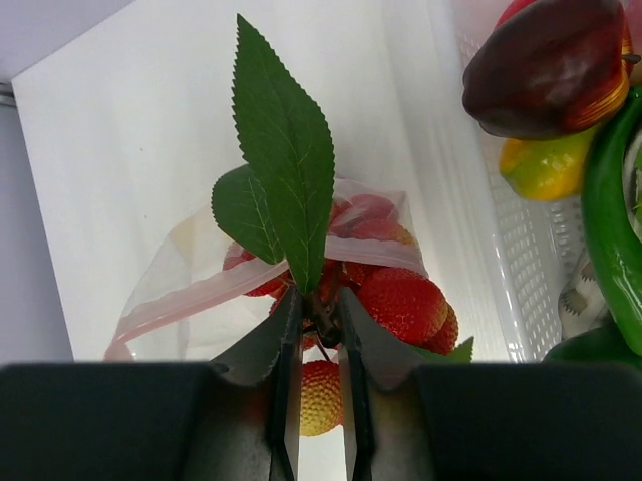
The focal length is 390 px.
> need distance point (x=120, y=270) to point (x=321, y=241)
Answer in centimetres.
54.9 cm.
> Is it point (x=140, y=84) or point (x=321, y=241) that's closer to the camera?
Point (x=321, y=241).
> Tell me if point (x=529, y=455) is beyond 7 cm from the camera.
No.
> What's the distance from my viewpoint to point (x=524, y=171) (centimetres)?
26.9 cm.
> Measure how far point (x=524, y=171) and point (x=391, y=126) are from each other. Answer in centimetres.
15.1 cm.
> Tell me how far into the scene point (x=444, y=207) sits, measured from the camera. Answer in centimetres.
37.2 cm.
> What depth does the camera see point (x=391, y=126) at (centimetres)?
38.4 cm.
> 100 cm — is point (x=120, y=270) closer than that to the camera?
Yes.
